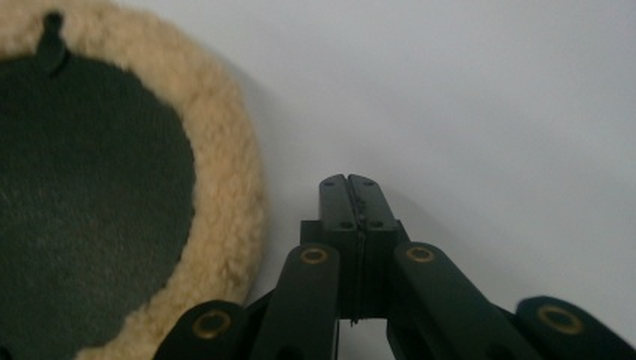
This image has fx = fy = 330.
Query: Looking at this photo, is the point at (92, 107) or the point at (365, 264) farther from where the picture was taken?
Result: The point at (92, 107)
Query: camera distance: the point at (212, 258) less than the point at (509, 209)? Yes or no?
Result: Yes
Query: What's the camera's distance to the point at (48, 195)?
Result: 127 millimeters
Query: Distance of the point at (468, 197) from camera < 200 millimeters? Yes or no?
Result: Yes
Query: Give me the direct distance from the point at (48, 195) to the point at (509, 209).
Result: 196 millimeters
